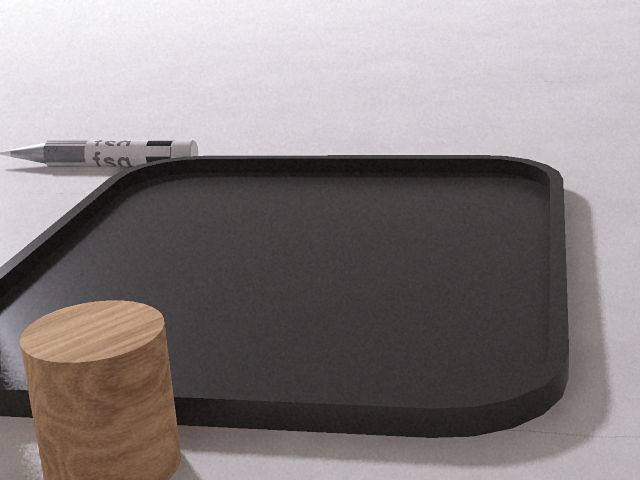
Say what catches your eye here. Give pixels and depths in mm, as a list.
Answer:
- cylinder (102, 392): 350 mm

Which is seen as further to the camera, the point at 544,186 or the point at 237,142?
the point at 237,142

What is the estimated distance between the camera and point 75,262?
0.568m

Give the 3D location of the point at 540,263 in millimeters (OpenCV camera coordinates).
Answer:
(108, 11, 529)

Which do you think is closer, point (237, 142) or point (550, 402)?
point (550, 402)

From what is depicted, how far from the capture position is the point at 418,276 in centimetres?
52.3

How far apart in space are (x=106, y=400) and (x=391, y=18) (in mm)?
955

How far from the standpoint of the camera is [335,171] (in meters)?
0.689

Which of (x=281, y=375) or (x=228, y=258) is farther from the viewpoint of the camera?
(x=228, y=258)

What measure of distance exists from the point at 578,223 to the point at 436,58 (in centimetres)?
46.2

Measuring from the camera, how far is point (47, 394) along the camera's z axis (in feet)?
1.159

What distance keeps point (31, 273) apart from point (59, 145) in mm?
204

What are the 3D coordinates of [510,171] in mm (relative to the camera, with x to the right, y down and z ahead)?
(116, -42, 662)

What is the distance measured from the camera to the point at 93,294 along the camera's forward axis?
0.527 metres

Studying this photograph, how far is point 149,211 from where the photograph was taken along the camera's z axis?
0.639m

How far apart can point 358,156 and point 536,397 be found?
1.038ft

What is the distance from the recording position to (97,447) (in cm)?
35.6

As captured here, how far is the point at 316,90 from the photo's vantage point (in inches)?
36.34
